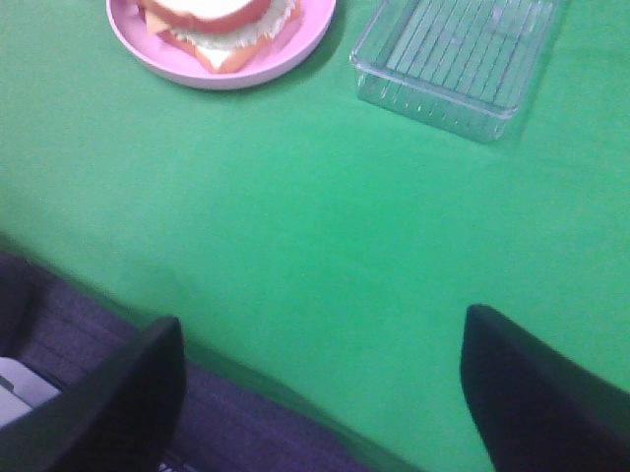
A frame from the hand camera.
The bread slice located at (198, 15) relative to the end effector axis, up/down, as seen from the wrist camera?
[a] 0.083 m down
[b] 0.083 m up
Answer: b
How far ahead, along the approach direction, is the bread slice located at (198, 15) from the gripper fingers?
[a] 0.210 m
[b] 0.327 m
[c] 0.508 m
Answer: b
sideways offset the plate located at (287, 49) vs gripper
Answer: 0.017 m left.
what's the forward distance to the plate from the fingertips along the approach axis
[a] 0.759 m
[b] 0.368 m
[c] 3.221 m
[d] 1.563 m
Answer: b
